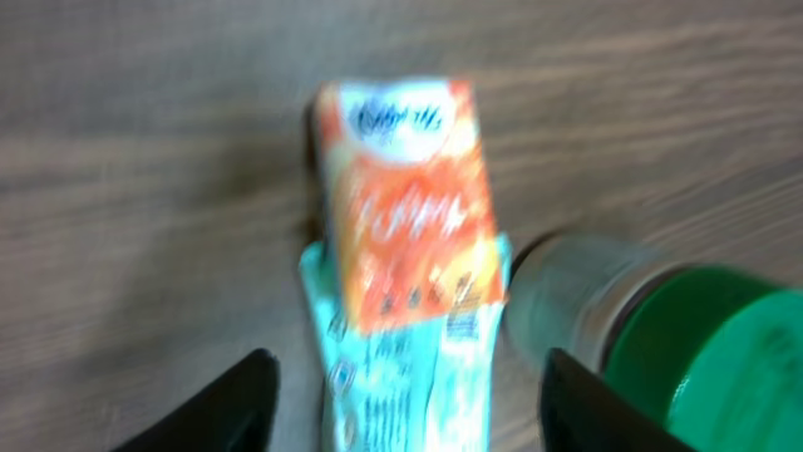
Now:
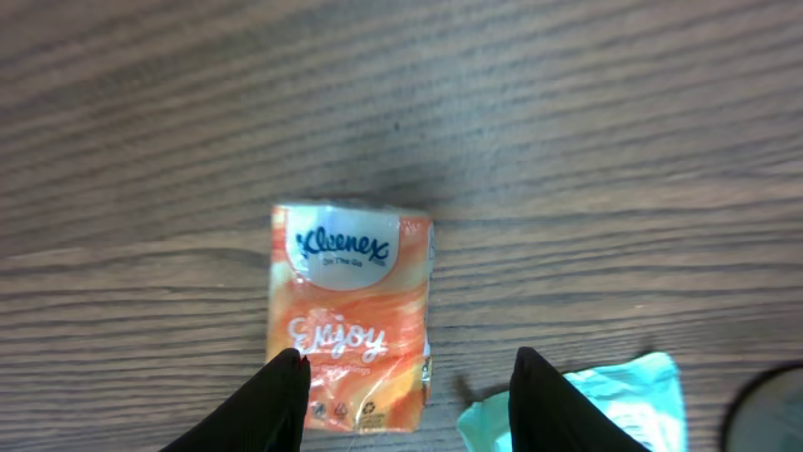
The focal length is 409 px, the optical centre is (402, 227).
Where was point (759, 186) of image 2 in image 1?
[517, 70]
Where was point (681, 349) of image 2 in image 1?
hidden
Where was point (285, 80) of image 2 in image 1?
out of view
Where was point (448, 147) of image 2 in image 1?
[186, 31]
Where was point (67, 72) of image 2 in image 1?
out of view
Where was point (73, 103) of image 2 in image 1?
out of view
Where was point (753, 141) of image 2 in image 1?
[509, 24]
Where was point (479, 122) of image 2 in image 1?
[221, 0]
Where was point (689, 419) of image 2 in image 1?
hidden
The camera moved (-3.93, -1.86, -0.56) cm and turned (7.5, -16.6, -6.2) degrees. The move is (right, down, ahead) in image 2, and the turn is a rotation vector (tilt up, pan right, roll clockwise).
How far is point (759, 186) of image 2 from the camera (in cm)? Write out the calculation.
In image 1: (517, 70)
Lens distortion: small
Corrected for the turn = (517, 70) rotated by (-7.5, 16.6, 6.2) degrees = (668, 133)
Shift in x = 668 - 759 = -91 px
Pixels from centre = 668 - 402 = 266 px
Depth = (focal length · move right - pixels from centre · move ahead) / shift = (409 · (-3.93) - 266 · (-0.56)) / (-91) = (-1607.37 - (-148.96)) / (-91) = -1458.41 / (-91) = 16.0 cm
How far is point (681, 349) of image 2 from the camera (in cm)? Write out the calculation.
In image 1: hidden, so can't triangulate
Depth by eye ≈ 15.7 cm
